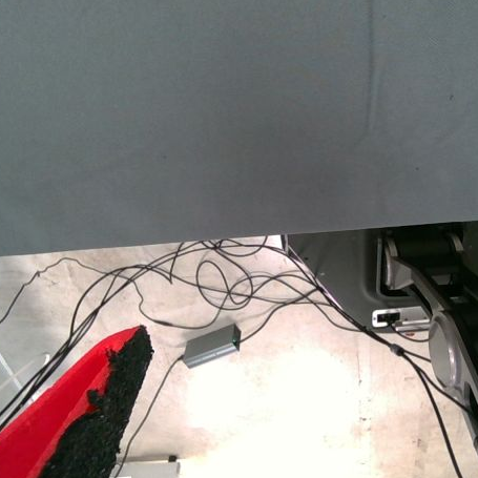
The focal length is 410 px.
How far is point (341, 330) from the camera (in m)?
1.51
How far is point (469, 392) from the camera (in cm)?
50.2
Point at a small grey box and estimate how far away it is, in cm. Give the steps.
Pixel: (217, 344)
Endpoints: (184, 355), (240, 335)
Apparent size = sqrt((240 - 184)^2 + (355 - 335)^2) = 59 px
True size: about 21.2 cm
Distance from the camera = focal length * true size / apparent size = 410 * 21.2 / 59 = 147.3 cm
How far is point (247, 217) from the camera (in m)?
0.27
